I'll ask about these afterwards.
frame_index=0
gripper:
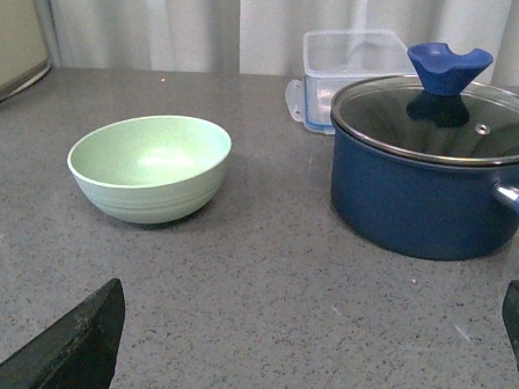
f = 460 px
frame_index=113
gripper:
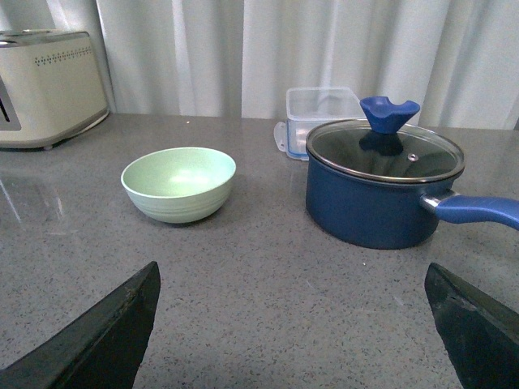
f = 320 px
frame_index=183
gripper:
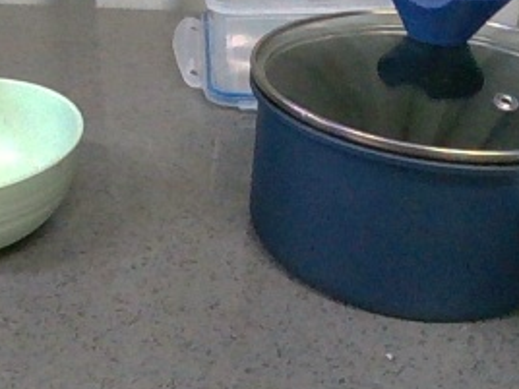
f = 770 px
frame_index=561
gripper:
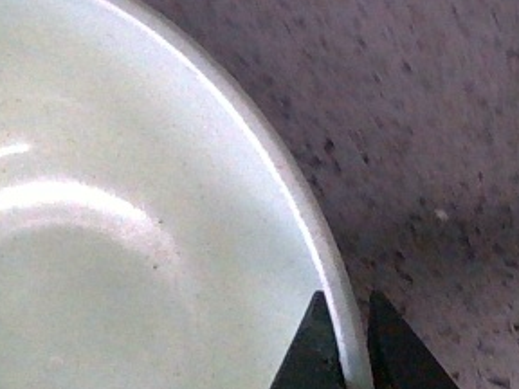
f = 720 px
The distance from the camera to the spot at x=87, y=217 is 147 mm.
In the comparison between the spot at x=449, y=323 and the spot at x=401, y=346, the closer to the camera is the spot at x=401, y=346.
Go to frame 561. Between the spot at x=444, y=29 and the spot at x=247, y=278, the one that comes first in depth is the spot at x=247, y=278.
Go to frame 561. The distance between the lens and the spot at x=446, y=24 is 166 mm.
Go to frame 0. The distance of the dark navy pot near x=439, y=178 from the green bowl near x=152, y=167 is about 263 mm.
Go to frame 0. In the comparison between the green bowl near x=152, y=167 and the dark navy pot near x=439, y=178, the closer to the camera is the dark navy pot.
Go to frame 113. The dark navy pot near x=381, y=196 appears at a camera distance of 308 mm.
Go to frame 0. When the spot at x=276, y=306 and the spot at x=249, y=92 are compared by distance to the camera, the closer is the spot at x=276, y=306.
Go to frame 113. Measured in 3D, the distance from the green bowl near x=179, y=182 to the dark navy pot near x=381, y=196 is 264 mm.
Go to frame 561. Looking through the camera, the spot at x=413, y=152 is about 165 mm away.
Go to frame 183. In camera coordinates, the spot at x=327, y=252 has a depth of 358 mm.
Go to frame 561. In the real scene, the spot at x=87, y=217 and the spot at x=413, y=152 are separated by 74 mm, point to point.
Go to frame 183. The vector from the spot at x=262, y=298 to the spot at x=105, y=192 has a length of 124 mm.
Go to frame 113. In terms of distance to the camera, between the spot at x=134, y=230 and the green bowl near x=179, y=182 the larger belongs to the green bowl near x=179, y=182.
